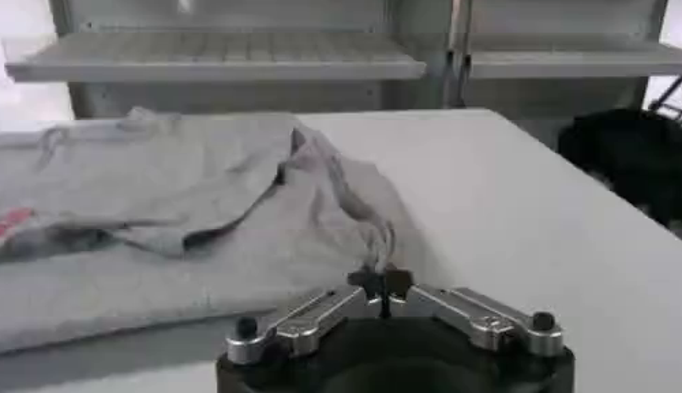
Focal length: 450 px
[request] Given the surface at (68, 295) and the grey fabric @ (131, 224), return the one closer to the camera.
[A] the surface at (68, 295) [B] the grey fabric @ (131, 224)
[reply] [A]
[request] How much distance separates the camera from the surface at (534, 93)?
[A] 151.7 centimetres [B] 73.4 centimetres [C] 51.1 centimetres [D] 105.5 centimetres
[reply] [A]
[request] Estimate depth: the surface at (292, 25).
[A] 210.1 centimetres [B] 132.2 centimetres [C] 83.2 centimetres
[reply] [B]
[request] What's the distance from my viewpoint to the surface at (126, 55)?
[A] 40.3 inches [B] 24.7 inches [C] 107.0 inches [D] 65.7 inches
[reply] [A]
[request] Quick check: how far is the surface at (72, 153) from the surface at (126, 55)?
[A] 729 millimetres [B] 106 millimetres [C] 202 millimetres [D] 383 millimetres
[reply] [A]
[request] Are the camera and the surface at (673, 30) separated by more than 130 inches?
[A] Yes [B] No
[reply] [B]
